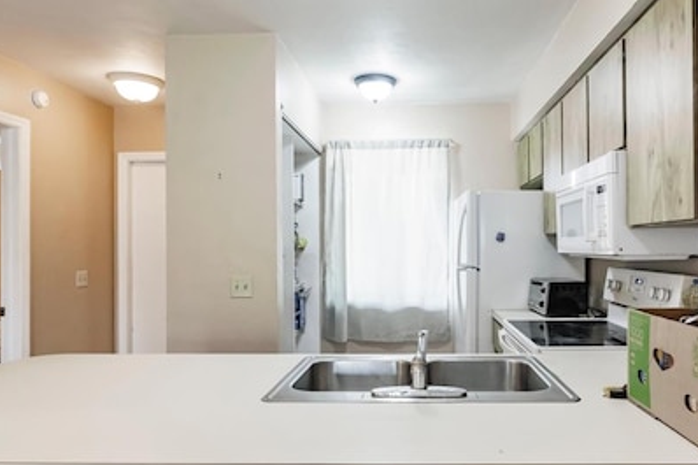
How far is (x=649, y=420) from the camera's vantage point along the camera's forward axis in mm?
962

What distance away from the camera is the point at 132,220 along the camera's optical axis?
4203 mm

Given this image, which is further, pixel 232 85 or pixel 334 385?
pixel 232 85

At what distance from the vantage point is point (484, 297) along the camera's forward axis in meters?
2.94

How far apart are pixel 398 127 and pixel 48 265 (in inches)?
106

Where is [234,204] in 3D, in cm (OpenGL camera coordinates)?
(-58, 14, -266)

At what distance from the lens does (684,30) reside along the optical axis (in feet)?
4.37

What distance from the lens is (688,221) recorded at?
4.52ft

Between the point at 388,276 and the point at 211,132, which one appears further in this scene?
the point at 388,276

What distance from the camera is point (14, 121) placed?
10.6ft

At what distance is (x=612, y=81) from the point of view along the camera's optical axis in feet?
6.16

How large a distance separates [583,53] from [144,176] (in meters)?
3.43

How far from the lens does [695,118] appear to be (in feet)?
4.21

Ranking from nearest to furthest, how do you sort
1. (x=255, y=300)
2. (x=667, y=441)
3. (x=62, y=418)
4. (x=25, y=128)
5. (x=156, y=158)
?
1. (x=667, y=441)
2. (x=62, y=418)
3. (x=255, y=300)
4. (x=25, y=128)
5. (x=156, y=158)

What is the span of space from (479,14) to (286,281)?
178 centimetres

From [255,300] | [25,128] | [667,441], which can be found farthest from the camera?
[25,128]

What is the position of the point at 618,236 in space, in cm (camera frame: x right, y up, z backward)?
(102, -1, -172)

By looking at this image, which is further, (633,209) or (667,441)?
(633,209)

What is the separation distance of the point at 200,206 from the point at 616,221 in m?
2.02

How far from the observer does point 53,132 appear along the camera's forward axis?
3.58 m

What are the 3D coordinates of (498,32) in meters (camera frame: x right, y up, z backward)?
(0.81, 1.07, -2.55)

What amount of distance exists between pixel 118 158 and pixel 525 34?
3.27m

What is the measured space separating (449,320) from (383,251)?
76 centimetres
